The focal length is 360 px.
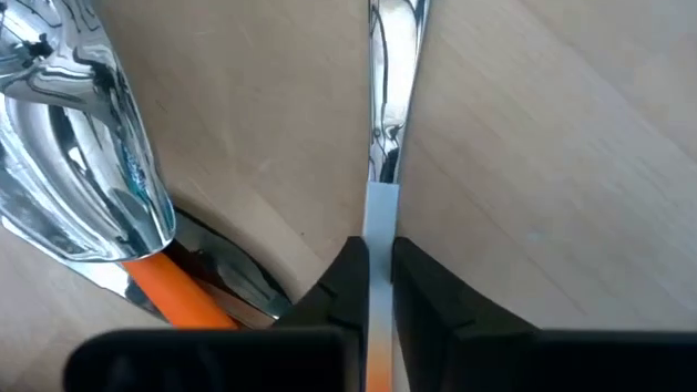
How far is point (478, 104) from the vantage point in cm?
7.9

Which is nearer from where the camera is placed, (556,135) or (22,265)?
(556,135)

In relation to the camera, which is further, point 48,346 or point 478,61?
point 48,346

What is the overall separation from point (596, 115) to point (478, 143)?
0.081 ft

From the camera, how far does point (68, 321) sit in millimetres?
111

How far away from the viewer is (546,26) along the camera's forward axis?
2.94 inches

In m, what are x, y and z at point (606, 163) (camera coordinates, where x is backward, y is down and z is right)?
(-0.077, -0.007, 0.055)

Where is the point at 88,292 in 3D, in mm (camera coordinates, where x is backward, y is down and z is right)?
(-109, 30, -79)

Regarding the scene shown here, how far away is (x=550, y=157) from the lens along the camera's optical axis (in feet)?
0.257

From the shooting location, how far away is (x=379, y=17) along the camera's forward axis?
8.2 centimetres

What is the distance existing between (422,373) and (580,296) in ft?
0.132

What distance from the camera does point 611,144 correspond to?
7.6 cm

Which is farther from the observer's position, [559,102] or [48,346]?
[48,346]

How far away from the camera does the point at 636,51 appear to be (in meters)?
0.073

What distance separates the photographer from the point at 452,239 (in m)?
0.085

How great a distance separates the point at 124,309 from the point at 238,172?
2.36 inches

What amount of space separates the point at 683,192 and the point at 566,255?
0.026 meters

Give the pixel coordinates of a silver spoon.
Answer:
(85,141)
